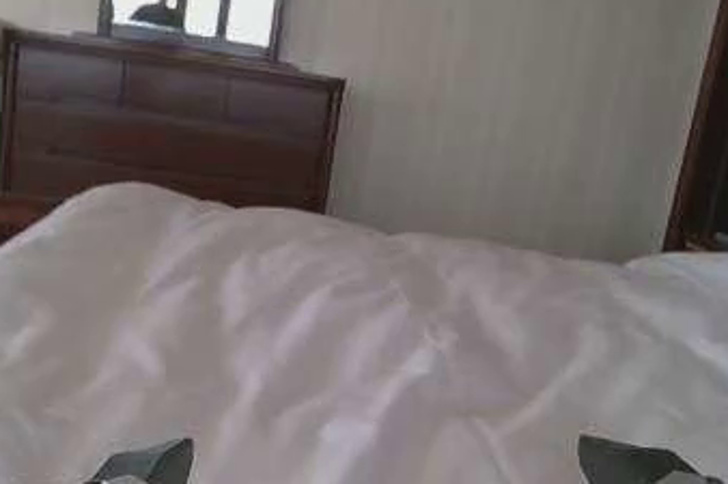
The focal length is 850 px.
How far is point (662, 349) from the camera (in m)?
1.01
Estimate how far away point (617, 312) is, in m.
1.19
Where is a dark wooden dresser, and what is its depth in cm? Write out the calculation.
Location: (102, 110)
Endpoints: (5, 111), (333, 142)
Size in pixels = √((333 − 5)² + (142 − 111)²) = 329 px
Physical size ≈ 112.1 cm
Depth = focal length × physical size / size in pixels = 850 × 112.1 / 329 = 289.6 cm
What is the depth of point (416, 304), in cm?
100.1
